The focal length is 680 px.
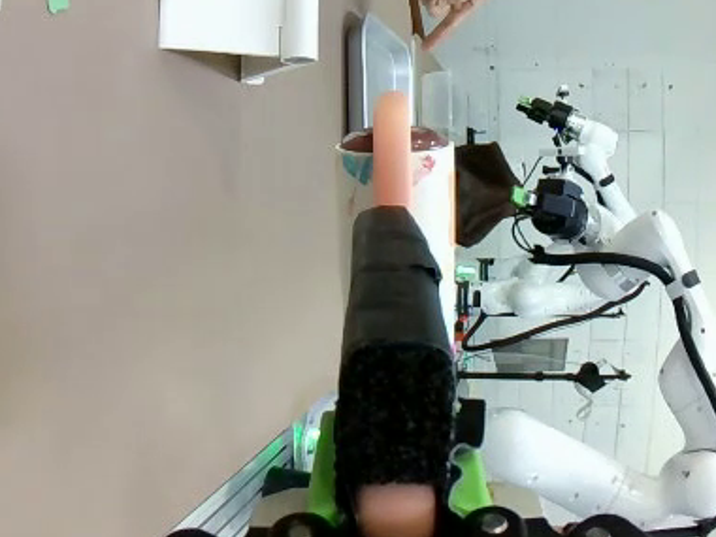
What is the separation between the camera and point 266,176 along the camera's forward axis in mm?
611

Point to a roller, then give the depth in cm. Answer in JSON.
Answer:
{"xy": [392, 332], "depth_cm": 10.2}

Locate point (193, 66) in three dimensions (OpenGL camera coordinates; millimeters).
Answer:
(-119, 145, -470)

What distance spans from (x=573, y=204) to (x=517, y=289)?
136.3 cm

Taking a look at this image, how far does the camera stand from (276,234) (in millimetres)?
636

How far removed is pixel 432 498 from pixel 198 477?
1.434 ft

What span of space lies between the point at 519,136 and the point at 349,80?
3529 millimetres

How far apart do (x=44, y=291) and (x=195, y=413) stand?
0.192 metres

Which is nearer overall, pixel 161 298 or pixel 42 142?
pixel 42 142

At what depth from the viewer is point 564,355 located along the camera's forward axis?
293.5cm

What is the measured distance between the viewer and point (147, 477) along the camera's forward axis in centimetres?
42.8

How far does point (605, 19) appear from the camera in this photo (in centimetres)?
388.1

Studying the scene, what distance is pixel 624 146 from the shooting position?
3.946 m

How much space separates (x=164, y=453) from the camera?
0.449 meters

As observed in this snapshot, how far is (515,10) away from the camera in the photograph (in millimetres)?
4058

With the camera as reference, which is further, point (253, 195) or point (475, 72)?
point (475, 72)

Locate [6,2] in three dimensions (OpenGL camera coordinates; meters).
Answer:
(-0.170, 0.127, -0.284)

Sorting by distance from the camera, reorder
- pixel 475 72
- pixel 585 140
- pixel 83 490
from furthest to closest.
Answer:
1. pixel 475 72
2. pixel 585 140
3. pixel 83 490
